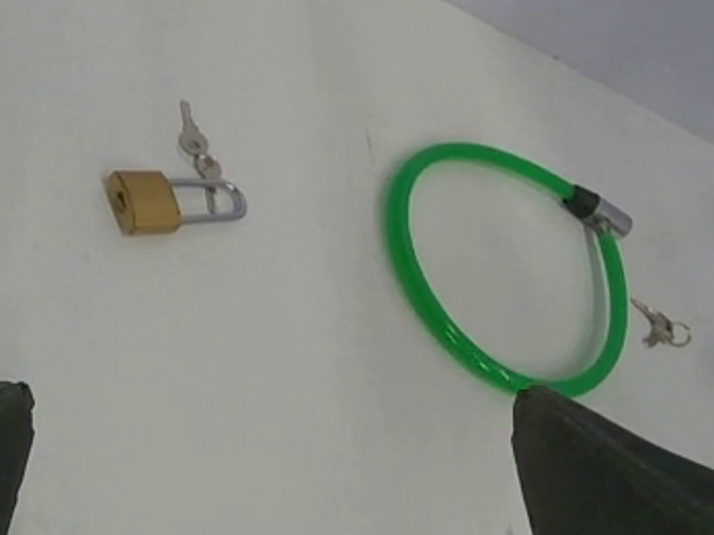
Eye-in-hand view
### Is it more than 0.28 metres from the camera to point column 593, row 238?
Yes

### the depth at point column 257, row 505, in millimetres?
326 millimetres

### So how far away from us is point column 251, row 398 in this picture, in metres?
0.351 metres

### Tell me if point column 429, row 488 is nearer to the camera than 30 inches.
Yes

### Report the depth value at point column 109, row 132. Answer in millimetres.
376 millimetres

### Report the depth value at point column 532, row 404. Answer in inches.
5.7 inches

